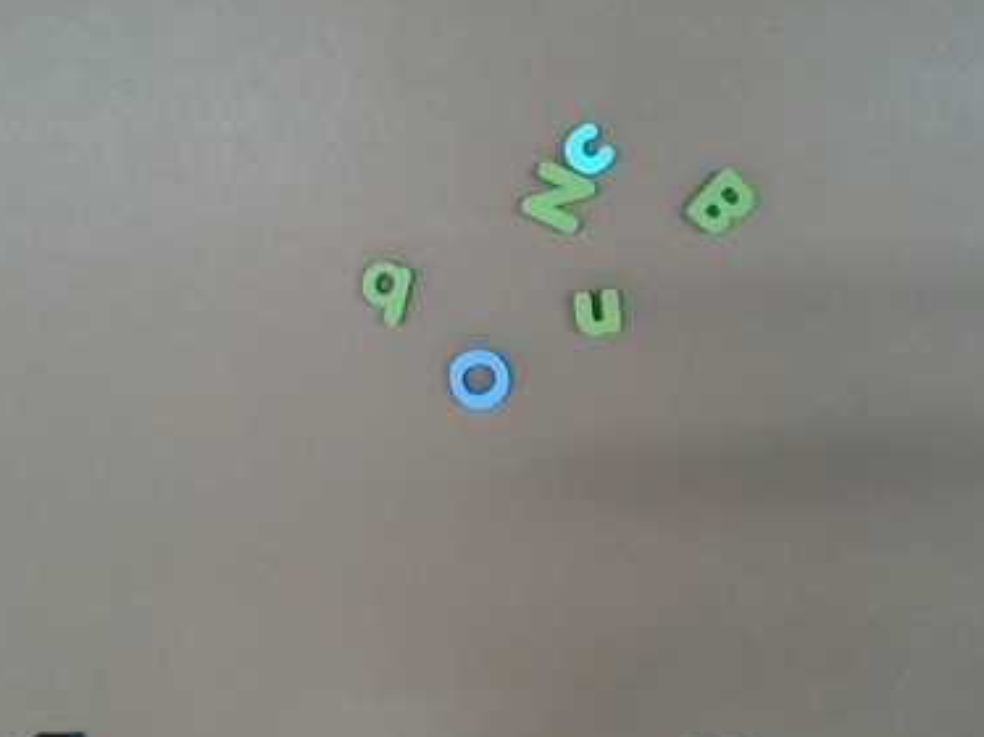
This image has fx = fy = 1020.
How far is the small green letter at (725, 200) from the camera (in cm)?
53.4
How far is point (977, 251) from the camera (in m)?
0.55
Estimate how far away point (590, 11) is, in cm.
52.5
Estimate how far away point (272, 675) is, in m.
0.61
